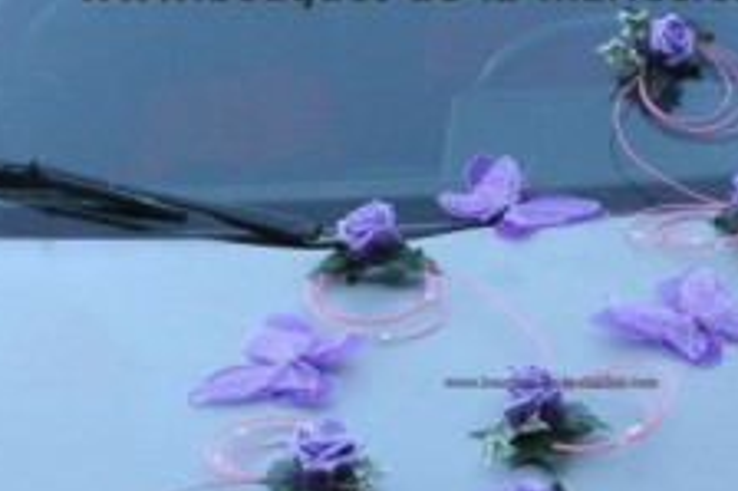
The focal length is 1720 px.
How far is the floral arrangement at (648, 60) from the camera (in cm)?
223.4
